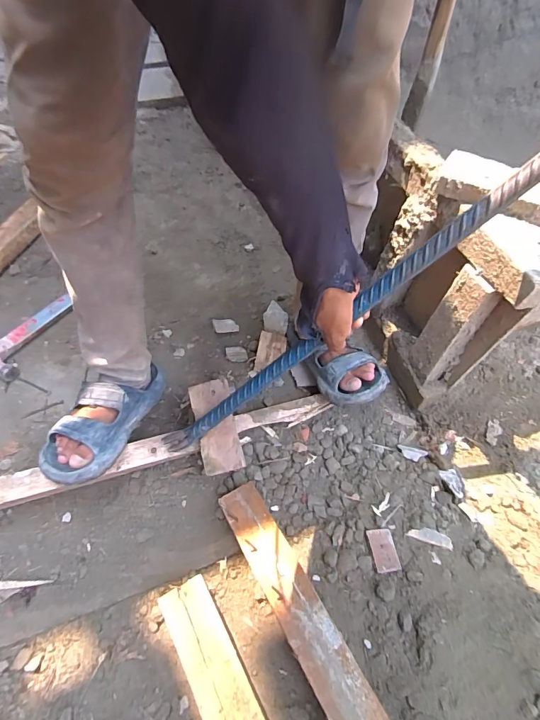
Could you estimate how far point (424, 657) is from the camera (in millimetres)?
495

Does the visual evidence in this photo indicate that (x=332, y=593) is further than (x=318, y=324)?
Yes

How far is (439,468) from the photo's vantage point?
26.73 inches

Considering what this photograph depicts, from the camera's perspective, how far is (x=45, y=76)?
0.341 m

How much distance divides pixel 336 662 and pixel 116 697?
282 millimetres

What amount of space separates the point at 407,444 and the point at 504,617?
0.274m

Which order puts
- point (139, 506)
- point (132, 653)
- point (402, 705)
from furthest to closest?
point (139, 506) → point (132, 653) → point (402, 705)

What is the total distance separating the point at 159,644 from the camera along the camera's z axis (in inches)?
20.98

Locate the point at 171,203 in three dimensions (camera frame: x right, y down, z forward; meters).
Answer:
(-0.264, -0.418, 1.057)

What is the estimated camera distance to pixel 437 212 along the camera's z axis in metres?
0.562

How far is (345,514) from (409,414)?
0.233 meters

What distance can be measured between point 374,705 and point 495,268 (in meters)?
0.529

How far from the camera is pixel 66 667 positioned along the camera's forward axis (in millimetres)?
520

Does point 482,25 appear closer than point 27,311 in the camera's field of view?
No

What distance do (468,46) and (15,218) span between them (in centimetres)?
156.6

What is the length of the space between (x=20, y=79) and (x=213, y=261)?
625 mm

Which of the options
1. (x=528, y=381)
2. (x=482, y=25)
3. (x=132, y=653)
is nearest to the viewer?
(x=132, y=653)

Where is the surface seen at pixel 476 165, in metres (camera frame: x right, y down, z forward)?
(0.270, -0.254, 0.516)

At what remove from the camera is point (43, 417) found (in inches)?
28.35

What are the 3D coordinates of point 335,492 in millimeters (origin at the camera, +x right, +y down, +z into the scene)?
(111, 225, 670)

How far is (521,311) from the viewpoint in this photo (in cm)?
51.7

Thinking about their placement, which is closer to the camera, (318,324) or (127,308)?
(318,324)

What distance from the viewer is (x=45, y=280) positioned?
2.958 feet
